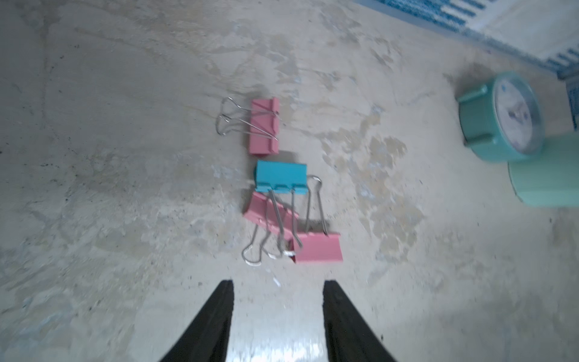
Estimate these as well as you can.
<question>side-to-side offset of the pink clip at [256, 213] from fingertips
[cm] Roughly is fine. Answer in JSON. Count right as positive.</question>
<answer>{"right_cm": -2}</answer>
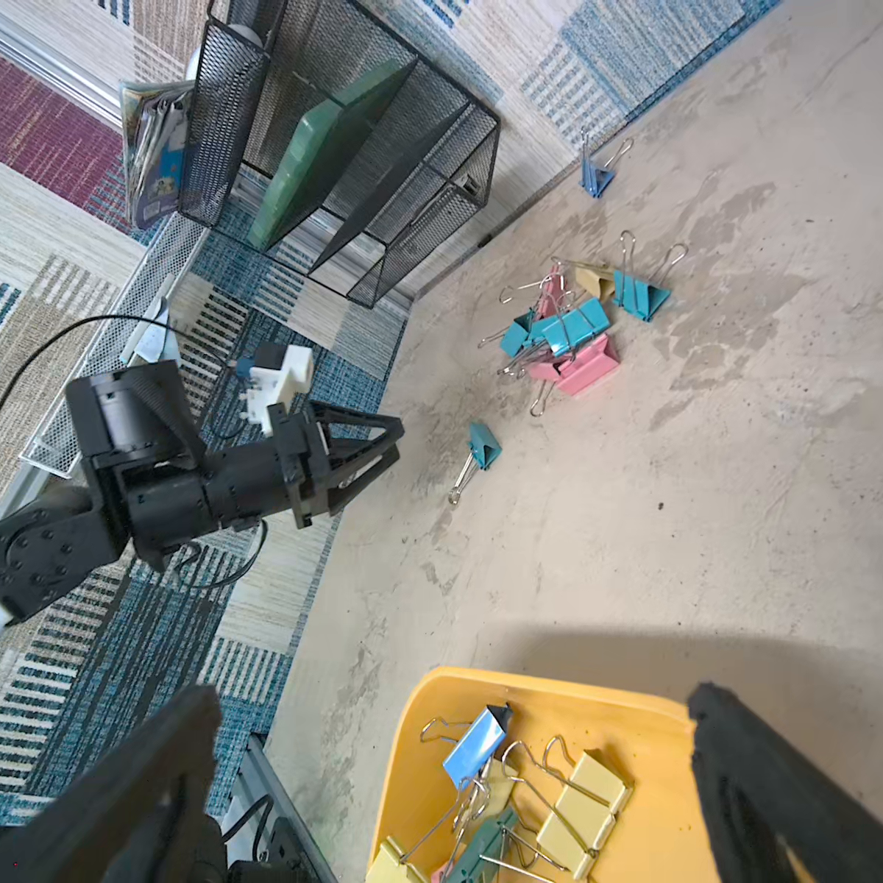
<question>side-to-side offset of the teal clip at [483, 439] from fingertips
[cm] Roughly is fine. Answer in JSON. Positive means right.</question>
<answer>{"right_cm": 3}</answer>
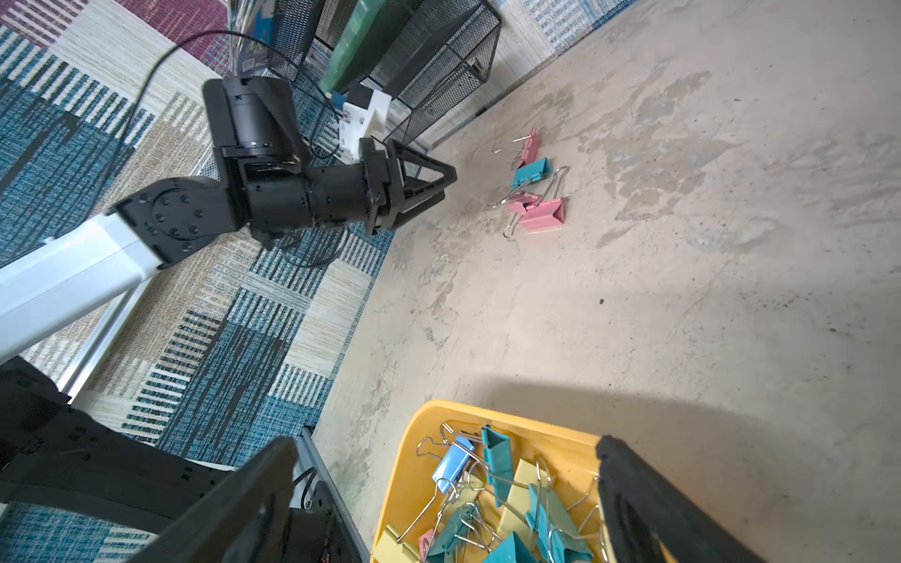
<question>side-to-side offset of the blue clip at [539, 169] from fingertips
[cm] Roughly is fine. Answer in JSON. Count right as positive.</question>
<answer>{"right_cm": 12}</answer>
